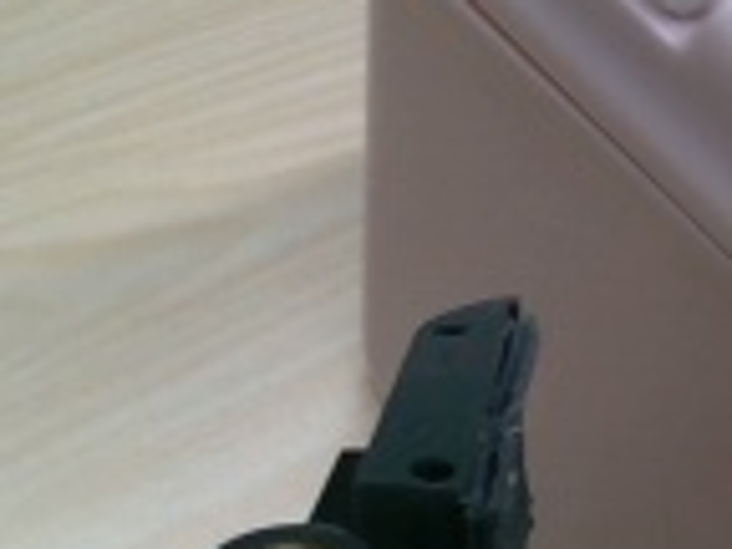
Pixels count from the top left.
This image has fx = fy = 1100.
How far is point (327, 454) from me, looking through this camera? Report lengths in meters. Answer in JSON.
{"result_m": 0.259}
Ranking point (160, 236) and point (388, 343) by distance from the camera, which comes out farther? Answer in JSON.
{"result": "point (160, 236)"}
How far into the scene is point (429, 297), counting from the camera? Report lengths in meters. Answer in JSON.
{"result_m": 0.217}
